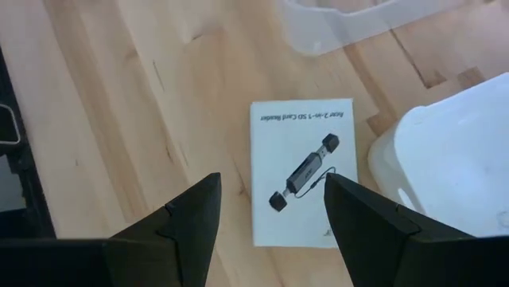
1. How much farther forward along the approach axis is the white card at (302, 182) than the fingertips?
The white card at (302, 182) is 8.7 centimetres ahead.
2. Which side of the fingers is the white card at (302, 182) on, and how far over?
I'd say 2.9 centimetres right.
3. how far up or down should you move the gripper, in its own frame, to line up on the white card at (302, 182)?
Shift 4.6 centimetres down.
